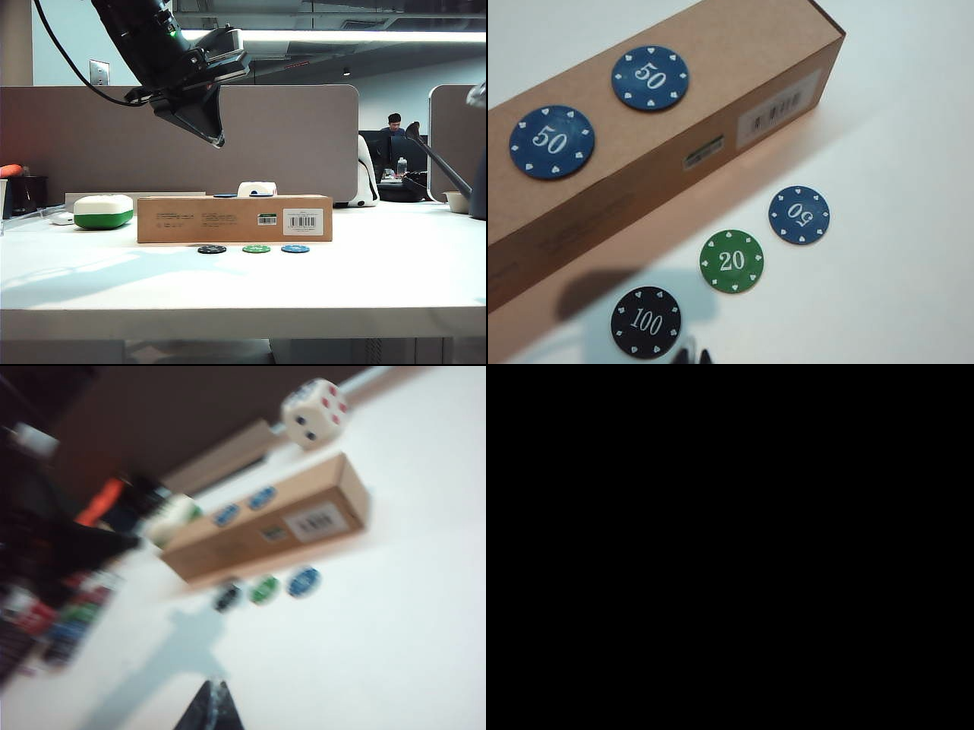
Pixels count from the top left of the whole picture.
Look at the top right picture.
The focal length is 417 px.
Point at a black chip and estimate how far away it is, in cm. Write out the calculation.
Pixel: (645, 322)
Edges: (645, 286), (645, 358)
Size in the image = 358 - 286 = 72 px
Physical size: about 3.9 cm
Distance = focal length * physical size / size in the image = 417 * 3.9 / 72 = 22.6 cm
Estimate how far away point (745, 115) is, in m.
0.24
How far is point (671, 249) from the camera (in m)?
0.26
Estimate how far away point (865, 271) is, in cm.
25.6
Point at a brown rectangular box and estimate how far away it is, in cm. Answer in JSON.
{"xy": [733, 42], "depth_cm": 22.7}
